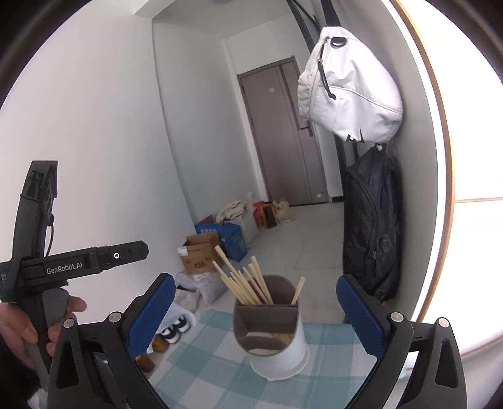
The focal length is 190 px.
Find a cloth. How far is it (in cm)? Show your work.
Pixel: (233, 209)
Edges: (216, 217), (245, 205)
Size in pixels = √((245 − 216)² + (217 − 205)²) = 31 px
Physical size ≈ 27.8 cm
Depth = focal length × physical size / size in pixels = 190 × 27.8 / 31 = 170.4 cm
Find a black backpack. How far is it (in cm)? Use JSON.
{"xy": [373, 202], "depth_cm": 36.7}
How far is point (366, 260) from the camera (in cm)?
41.0
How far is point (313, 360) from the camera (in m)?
0.29
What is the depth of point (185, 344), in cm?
37.7
